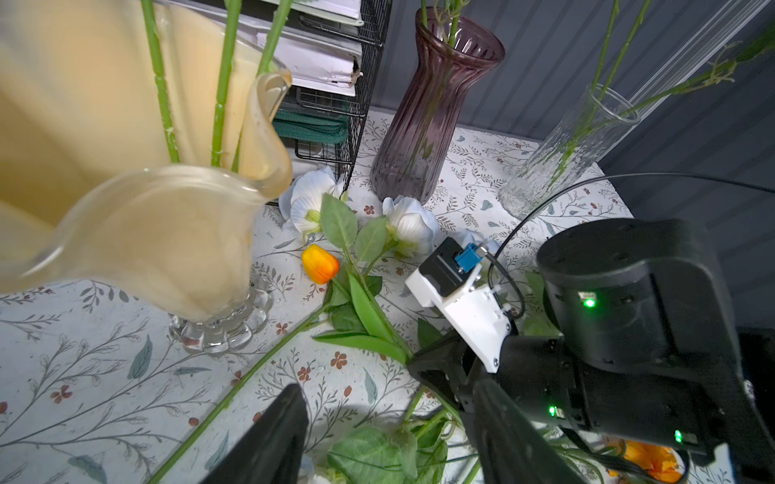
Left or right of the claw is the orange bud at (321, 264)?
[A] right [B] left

B

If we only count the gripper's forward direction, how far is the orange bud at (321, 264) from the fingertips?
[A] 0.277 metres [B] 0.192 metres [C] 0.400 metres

B

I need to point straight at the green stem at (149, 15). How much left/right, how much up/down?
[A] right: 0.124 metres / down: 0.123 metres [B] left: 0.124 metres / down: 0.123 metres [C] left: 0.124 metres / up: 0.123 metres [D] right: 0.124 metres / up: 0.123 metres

C

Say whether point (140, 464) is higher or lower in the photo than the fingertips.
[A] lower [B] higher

A

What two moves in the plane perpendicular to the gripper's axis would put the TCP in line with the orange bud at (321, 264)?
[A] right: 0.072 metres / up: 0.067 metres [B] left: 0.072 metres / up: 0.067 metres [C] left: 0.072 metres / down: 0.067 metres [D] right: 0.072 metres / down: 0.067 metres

C

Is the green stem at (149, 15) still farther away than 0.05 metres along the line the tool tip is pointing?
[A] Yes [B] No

A

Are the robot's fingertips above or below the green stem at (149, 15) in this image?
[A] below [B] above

A

